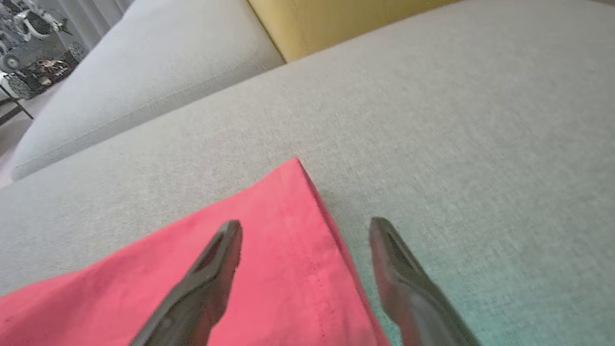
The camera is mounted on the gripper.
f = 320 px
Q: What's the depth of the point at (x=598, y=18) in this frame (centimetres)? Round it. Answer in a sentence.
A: The point at (x=598, y=18) has a depth from the camera of 27 cm.
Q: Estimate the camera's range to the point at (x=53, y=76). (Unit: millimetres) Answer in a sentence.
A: Relative to the camera, the point at (x=53, y=76) sits at a depth of 2703 mm.
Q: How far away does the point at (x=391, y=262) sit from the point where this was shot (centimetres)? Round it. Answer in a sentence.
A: Looking through the camera, the point at (x=391, y=262) is about 9 cm away.
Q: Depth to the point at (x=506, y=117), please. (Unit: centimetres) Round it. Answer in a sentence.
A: From the viewpoint of this photo, the point at (x=506, y=117) is 20 cm away.
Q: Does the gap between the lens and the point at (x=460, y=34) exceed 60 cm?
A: no
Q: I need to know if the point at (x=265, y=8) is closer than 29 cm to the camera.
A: no
